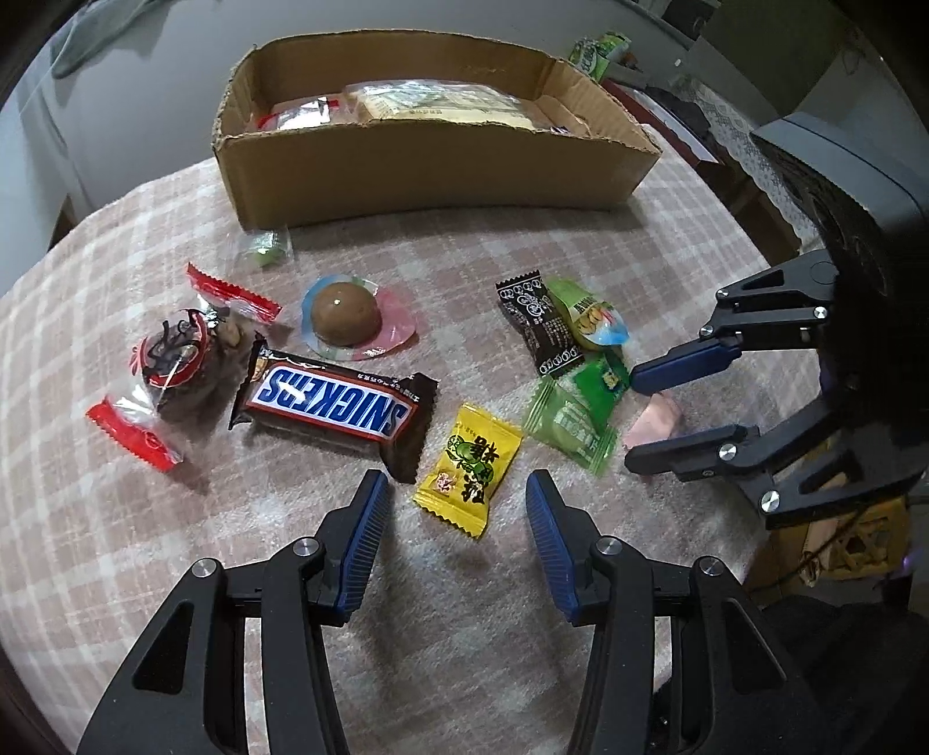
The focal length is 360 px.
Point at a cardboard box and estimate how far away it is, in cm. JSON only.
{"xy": [298, 176], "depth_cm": 12.7}
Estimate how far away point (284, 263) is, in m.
0.153
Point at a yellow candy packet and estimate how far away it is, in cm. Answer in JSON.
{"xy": [482, 444], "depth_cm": 13.8}
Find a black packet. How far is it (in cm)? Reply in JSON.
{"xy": [527, 305], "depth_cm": 16.2}
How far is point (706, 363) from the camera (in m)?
0.139
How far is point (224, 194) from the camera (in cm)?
15.9
